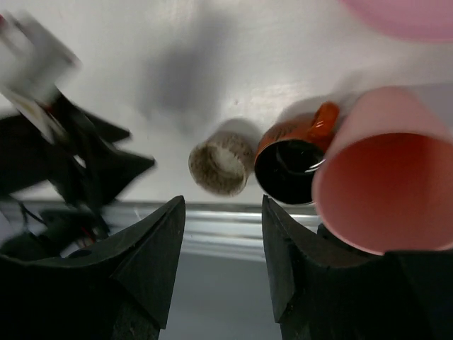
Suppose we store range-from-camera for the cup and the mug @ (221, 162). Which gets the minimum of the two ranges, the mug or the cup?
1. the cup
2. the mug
1
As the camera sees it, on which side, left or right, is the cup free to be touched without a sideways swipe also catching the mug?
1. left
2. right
2
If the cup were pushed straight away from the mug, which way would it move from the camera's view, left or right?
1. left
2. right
2
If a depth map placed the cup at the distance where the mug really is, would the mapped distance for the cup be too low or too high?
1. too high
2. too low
1
